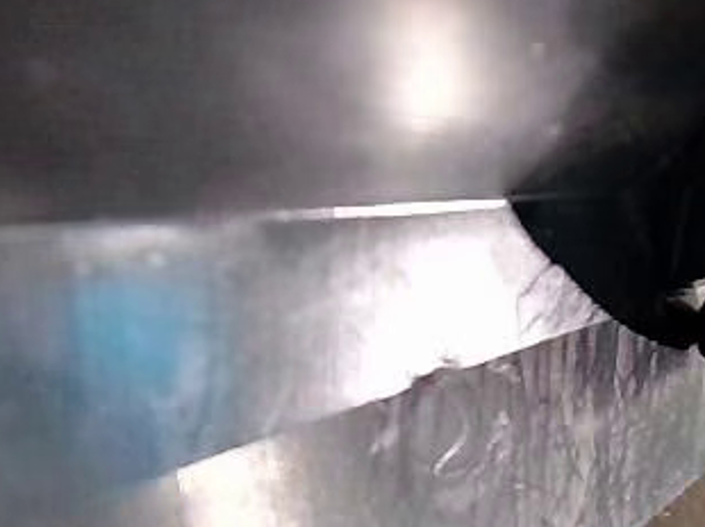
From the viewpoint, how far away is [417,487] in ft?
0.227

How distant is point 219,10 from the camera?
0.157ft

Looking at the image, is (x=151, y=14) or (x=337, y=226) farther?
(x=337, y=226)

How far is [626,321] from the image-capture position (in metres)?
0.093

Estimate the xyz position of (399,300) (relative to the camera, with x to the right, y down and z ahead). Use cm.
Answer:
(0.5, 0.4, 7.6)

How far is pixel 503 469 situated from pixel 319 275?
0.099ft

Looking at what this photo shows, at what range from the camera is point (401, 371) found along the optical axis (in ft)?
0.239

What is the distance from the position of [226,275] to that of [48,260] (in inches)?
0.53

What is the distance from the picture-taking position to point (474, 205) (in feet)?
0.274

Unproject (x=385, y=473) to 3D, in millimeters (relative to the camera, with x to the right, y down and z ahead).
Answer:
(3, 21, 68)

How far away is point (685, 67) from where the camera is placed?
0.072 m

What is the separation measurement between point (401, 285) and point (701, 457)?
0.192 feet

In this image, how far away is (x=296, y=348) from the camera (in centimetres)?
6.7

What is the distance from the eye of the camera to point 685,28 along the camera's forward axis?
67 mm

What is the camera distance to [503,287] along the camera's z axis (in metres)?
0.082

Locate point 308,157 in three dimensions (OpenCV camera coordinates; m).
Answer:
(-0.003, -0.009, 0.065)

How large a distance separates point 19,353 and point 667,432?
81 mm
